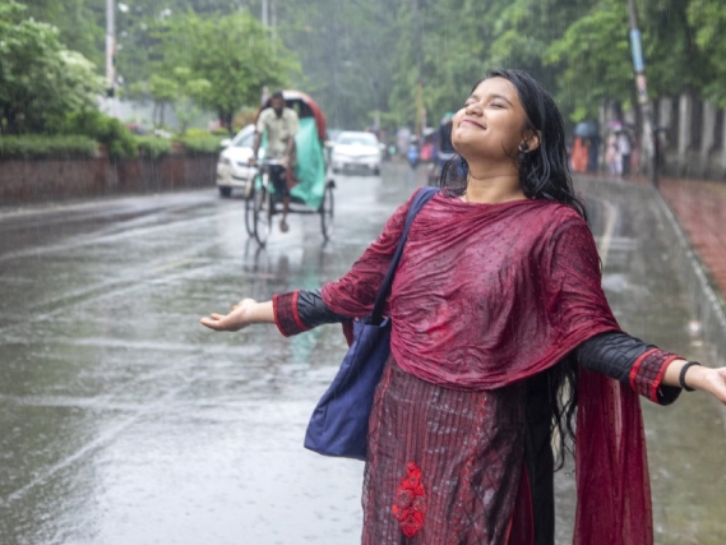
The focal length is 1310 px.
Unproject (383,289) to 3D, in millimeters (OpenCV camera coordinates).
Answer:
(49, 40, 3134)

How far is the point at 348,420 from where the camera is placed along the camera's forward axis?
3.16m

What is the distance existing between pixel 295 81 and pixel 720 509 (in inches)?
2810

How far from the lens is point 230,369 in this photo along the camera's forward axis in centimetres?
781

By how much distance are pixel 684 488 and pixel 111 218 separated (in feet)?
49.8

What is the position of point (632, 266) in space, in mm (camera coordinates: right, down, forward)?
(3018, -71, 14678)

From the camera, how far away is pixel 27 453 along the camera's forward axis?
19.0 ft

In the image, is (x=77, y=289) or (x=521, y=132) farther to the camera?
(x=77, y=289)

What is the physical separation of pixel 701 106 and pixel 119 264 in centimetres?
3481

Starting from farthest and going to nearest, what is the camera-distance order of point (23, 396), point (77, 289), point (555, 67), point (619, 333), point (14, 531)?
point (555, 67)
point (77, 289)
point (23, 396)
point (14, 531)
point (619, 333)

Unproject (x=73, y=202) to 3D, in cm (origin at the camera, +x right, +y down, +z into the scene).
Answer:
(-521, -126, 2368)

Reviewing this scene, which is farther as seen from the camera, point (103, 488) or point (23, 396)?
point (23, 396)

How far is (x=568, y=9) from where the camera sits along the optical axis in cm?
4633

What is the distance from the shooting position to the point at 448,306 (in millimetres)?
2897

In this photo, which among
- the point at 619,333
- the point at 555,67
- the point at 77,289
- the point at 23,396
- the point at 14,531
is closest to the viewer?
the point at 619,333

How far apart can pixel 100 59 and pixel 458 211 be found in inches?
2042

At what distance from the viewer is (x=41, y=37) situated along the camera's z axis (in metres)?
23.2

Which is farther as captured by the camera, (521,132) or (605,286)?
(605,286)

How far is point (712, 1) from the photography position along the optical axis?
13702 mm

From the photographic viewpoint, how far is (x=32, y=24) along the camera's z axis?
76.5 ft

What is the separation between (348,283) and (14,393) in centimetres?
421

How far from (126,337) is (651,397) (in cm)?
642

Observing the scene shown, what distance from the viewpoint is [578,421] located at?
2997 millimetres
